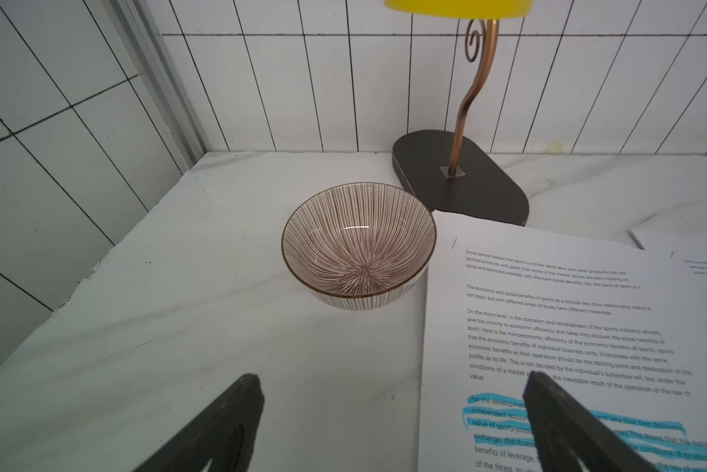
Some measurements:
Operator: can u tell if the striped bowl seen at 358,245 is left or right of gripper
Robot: left
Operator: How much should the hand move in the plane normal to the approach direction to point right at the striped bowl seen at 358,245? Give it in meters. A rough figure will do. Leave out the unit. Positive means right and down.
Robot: -0.02, 0.03
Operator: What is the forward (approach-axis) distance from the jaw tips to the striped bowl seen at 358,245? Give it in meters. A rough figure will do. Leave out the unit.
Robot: 0.15
